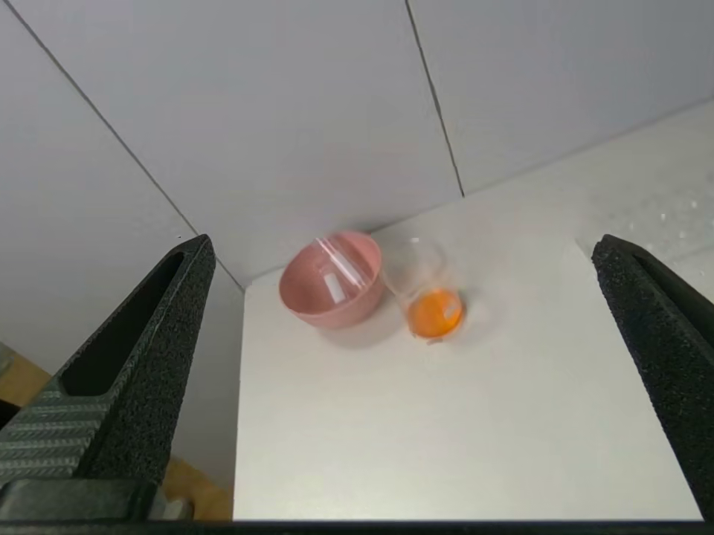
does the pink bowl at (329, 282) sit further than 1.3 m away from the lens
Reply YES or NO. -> NO.
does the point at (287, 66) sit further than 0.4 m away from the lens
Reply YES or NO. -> YES.
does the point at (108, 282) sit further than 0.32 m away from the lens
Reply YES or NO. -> YES.
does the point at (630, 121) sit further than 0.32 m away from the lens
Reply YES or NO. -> YES.
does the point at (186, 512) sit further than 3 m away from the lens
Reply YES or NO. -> NO.
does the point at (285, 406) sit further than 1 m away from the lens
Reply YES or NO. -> NO.
